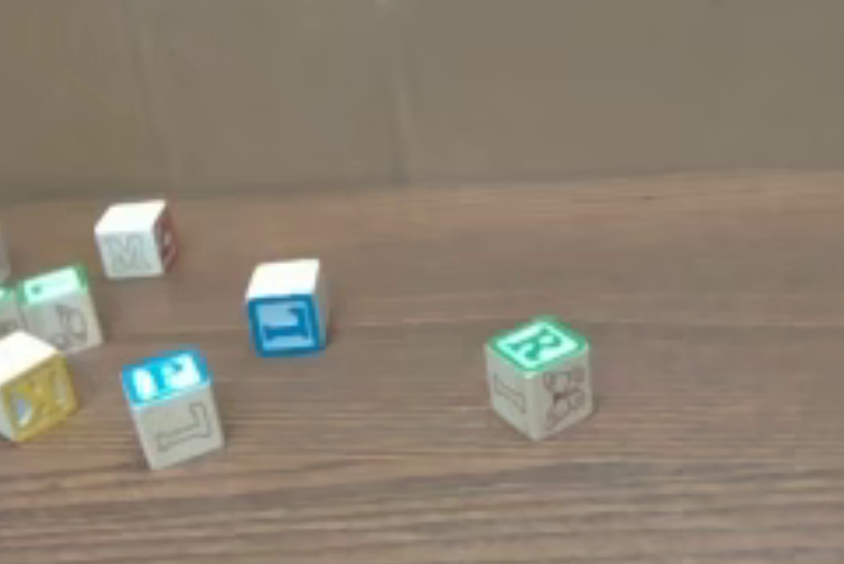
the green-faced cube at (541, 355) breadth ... 35 millimetres
